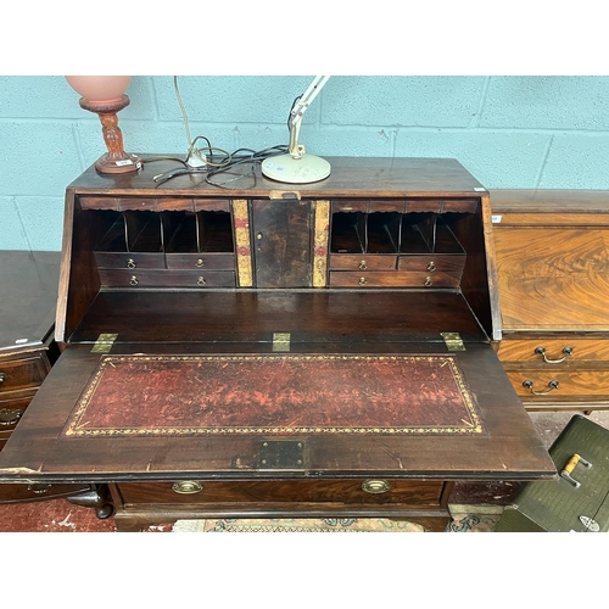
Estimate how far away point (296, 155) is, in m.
1.400
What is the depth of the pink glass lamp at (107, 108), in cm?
138.0
